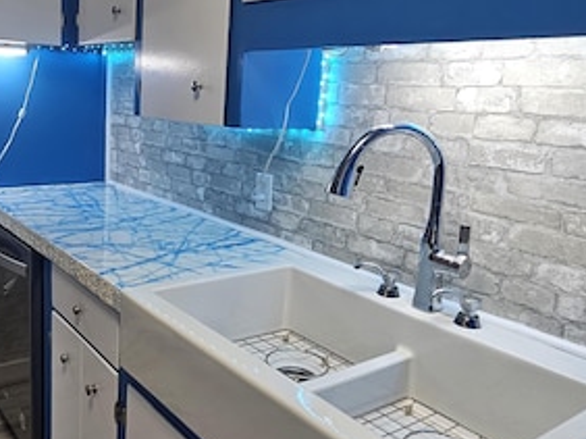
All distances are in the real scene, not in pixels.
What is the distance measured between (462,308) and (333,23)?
675 mm

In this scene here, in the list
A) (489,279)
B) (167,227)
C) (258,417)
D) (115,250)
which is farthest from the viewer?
(167,227)

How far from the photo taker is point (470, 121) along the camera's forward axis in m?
1.39

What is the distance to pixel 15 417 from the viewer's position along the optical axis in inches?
82.9

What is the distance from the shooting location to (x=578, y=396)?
1.10 m

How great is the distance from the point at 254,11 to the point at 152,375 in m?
0.93

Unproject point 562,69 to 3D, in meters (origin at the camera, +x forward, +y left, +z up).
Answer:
(1.24, -0.53, 0.31)

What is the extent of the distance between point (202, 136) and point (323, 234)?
686 mm

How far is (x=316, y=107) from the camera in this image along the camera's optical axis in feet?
5.58

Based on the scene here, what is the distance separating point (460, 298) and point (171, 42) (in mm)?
1116

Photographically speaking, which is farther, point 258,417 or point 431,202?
point 431,202

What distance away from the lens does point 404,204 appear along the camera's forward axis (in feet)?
5.05

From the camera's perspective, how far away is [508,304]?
1.36 meters

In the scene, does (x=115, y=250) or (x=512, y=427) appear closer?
(x=512, y=427)

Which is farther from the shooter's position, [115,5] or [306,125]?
[115,5]

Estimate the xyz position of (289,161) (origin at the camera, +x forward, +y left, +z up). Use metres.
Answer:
(1.83, 0.03, 0.19)

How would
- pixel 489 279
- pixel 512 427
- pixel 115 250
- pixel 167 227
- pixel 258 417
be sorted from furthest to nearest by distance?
pixel 167 227, pixel 115 250, pixel 489 279, pixel 512 427, pixel 258 417

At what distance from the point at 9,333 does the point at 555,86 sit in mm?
1950

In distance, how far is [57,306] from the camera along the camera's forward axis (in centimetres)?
174

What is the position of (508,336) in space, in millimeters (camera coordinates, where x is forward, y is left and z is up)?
(1280, -430, -239)

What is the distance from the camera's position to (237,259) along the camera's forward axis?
1.65 m

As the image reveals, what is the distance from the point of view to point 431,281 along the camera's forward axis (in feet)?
4.37

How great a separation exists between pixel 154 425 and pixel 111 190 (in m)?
1.54
